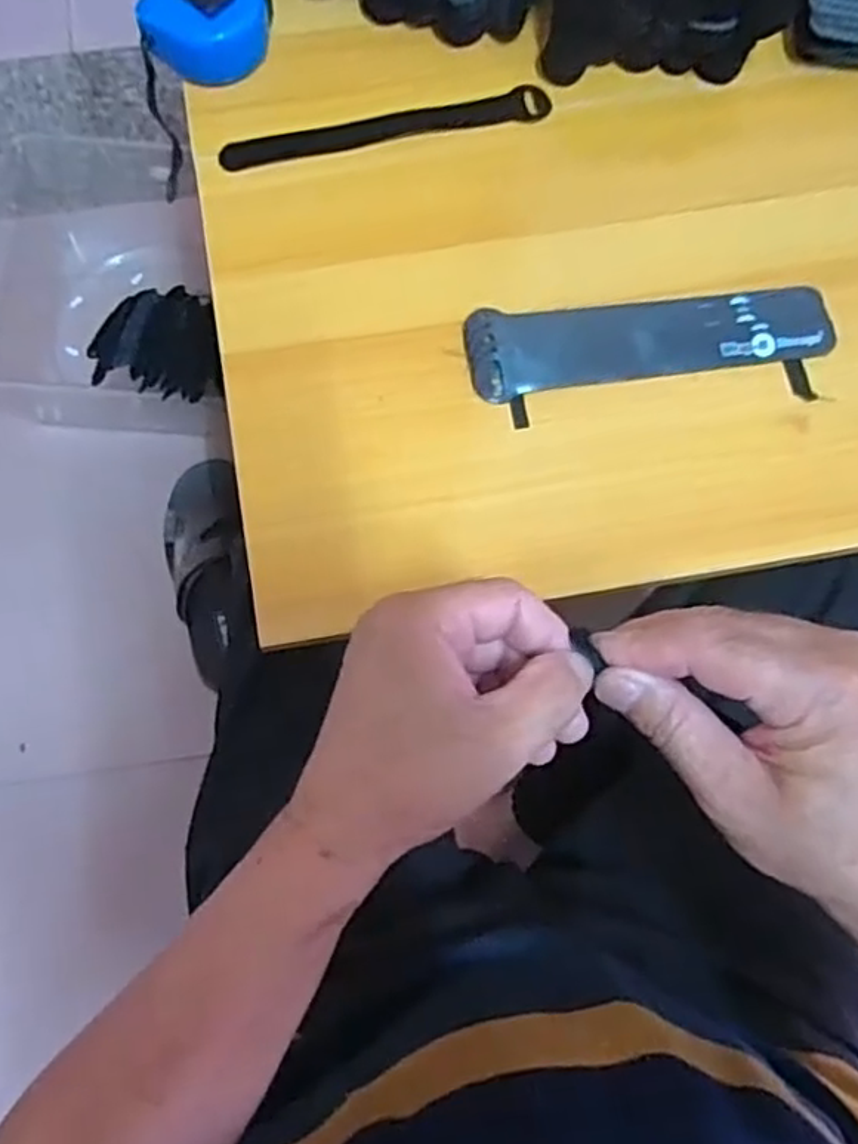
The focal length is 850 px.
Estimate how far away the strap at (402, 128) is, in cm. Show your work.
Endpoints: (218, 155), (552, 100)
True size ≈ 20.2 cm
Size in pixels = sqrt((552 - 218)^2 + (155 - 100)^2) = 338 px
Depth = focal length * true size / size in pixels = 850 * 20.2 / 338 = 50.8 cm
